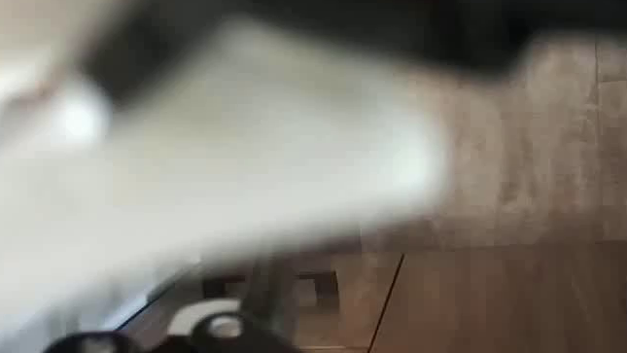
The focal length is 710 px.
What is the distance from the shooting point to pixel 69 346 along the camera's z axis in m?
0.110

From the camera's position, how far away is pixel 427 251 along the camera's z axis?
132.2 cm

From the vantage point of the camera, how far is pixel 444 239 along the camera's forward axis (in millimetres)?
1368

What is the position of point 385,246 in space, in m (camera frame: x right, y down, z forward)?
(0.141, 0.137, 1.383)

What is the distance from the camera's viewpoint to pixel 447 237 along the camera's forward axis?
53.78 inches

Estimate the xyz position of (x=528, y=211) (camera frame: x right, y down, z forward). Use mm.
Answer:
(405, 66, 1324)

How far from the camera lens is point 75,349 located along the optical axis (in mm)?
108

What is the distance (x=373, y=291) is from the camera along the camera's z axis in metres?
1.132

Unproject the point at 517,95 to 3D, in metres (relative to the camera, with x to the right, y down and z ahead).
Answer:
(0.373, -0.147, 1.284)

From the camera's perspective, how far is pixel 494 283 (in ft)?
3.586

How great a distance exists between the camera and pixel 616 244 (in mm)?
1220

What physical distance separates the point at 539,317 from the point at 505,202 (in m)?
0.418

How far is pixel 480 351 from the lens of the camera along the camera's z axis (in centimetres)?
86.1
